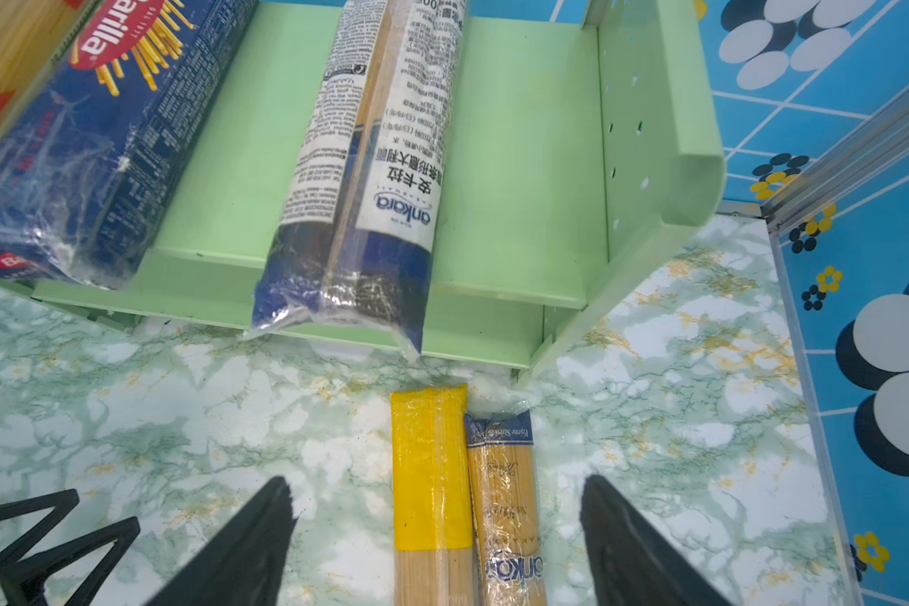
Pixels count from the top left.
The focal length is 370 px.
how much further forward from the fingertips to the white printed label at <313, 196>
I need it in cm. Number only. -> 10.6
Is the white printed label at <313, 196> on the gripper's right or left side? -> left
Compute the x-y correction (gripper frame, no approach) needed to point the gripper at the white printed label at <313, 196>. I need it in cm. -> left by 5.3, up by 4.5
